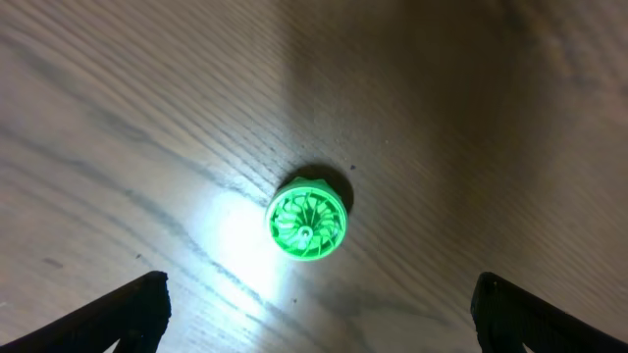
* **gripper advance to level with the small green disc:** 0.098 meters
